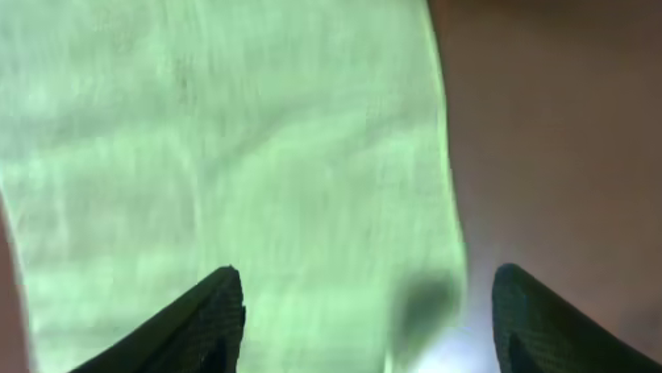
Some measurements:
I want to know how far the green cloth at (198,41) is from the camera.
approximately 0.251 m
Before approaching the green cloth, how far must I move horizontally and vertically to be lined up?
0.098 m to the left / 0.020 m up
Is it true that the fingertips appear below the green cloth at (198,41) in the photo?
yes
